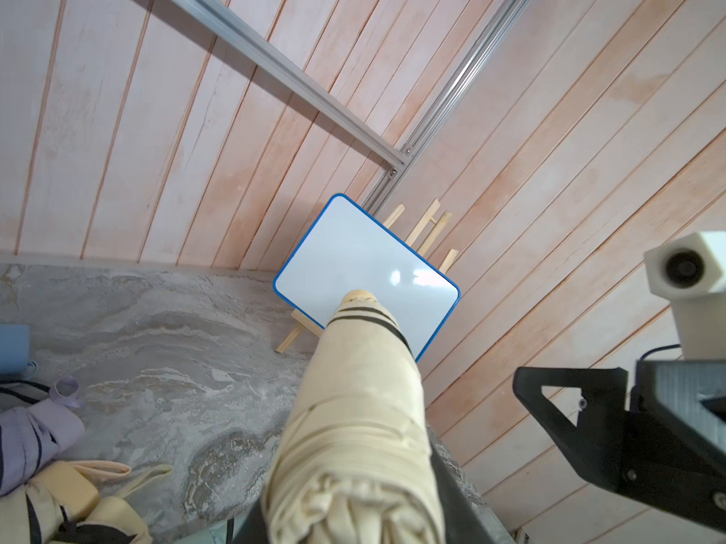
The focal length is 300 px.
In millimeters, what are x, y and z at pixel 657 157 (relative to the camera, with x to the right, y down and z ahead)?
(517, -188, 549)

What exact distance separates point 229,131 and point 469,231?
1.705 feet

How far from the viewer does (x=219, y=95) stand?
44.8 cm

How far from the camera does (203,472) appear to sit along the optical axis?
342 millimetres

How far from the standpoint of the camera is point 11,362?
28.9 cm

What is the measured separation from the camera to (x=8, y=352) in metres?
0.29

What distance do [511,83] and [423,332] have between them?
54.0cm

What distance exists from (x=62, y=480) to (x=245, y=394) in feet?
0.69

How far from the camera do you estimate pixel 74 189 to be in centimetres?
40.3

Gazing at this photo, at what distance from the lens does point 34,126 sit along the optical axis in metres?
0.34

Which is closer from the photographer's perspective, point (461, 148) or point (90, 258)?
point (90, 258)

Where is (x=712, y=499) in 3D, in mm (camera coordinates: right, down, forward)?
(167, 102, 146)

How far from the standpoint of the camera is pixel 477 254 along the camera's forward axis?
2.279 ft

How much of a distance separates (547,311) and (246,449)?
0.59 meters

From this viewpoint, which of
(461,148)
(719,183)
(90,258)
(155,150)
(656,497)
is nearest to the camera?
(656,497)

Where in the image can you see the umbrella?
(354, 423)

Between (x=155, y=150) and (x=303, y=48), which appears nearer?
(x=155, y=150)

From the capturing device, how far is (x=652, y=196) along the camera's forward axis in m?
0.55
